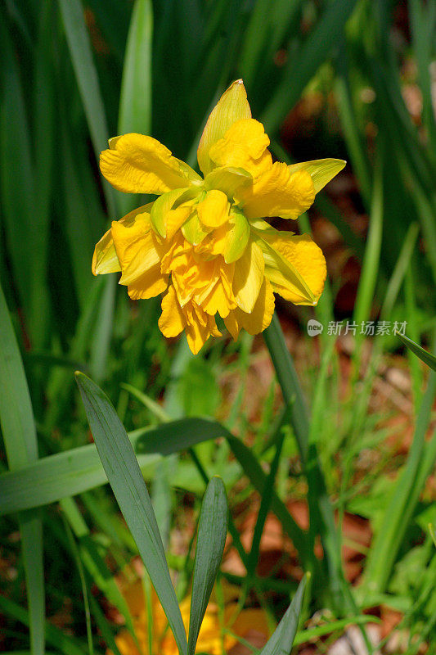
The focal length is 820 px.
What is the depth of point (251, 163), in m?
0.177
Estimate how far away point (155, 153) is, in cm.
17.9
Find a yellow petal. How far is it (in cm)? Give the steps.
Position in the image: (222, 121)
Edges: (199, 165), (243, 83)
Apparent size = sqrt((243 - 199)**2 + (165 - 83)**2) = 93 px
Physical size ~ 2.1 cm
Distance = focal length * physical size / apparent size = 820 * 2.1 / 93 = 18.5 cm
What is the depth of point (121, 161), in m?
0.182
